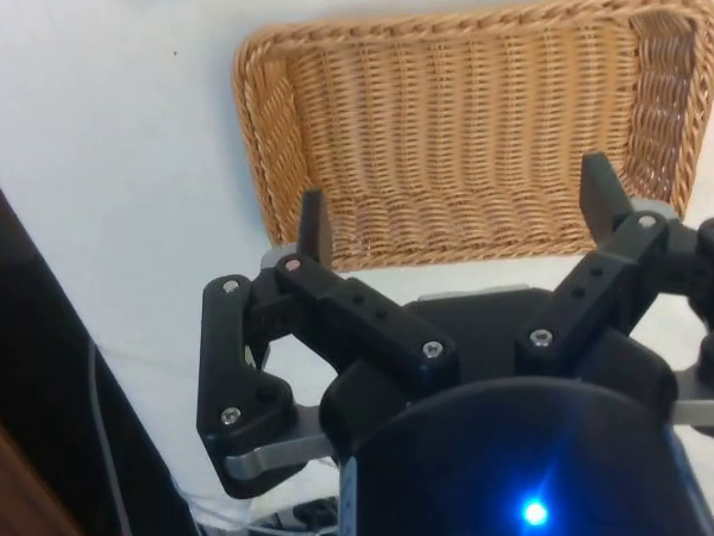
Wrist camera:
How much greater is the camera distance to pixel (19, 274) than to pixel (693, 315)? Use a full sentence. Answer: The depth of pixel (19, 274) exceeds that of pixel (693, 315) by 0.43 m.
